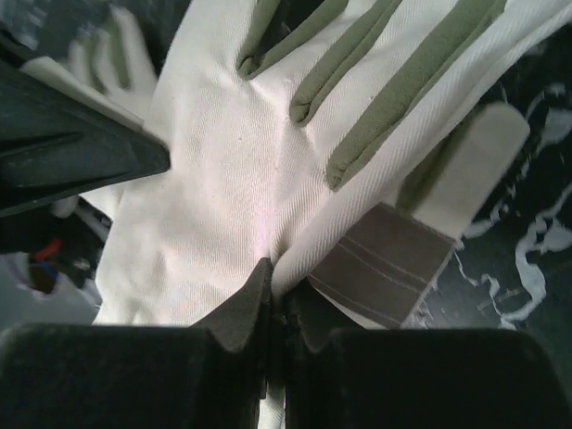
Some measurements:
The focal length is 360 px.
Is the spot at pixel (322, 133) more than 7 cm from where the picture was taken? Yes.
